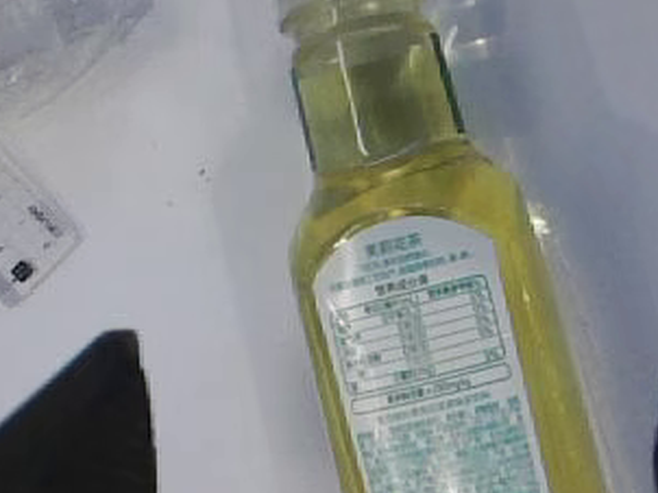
> does the surface at (508,81) exceed 50 cm in distance from the camera
True or false?
False
> For this image, is the surface at (218,400) less than 50 cm away from the camera? True or false?
True
> Tell me the distance between the surface at (587,77) and the surface at (303,411).
12.3 cm
> Given 13 cm, is the surface at (587,77) nearer the camera than that? True or false?
False
> Is the surface at (626,158) more than 14 cm from where the picture was taken? True or false?
True
> Tell me the distance from the viewpoint to the surface at (22,9).
32.4 cm
